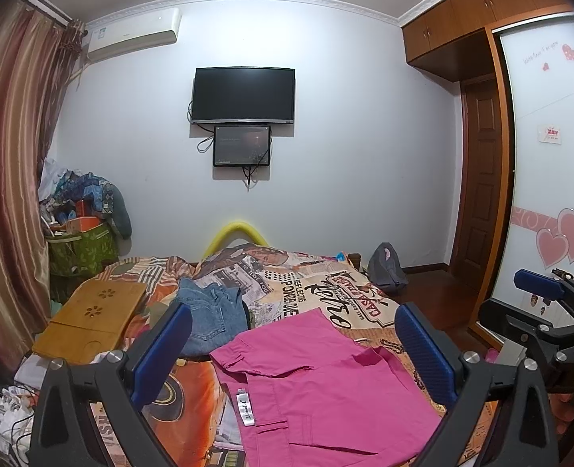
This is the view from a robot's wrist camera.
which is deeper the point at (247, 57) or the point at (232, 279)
point at (247, 57)
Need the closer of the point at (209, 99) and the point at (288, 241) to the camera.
point at (209, 99)
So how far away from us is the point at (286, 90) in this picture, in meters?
1.53
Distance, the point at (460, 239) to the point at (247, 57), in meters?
2.51
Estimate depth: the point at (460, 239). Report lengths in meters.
2.00
